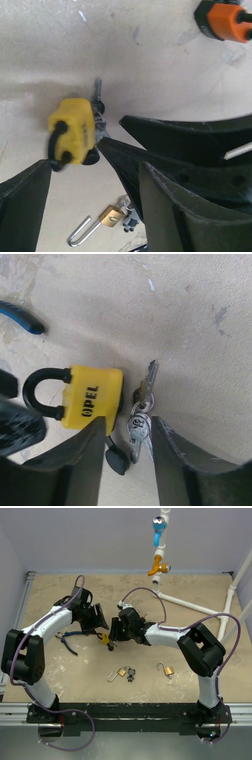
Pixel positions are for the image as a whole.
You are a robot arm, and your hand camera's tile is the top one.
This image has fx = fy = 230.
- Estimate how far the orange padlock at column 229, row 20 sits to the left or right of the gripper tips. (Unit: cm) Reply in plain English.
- The left/right displacement of the orange padlock at column 229, row 20 relative to the tool tip is 12 cm to the right.
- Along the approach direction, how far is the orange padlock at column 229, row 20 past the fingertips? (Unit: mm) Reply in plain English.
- The fingertips would come level with the orange padlock at column 229, row 20 after a forward move of 118 mm.
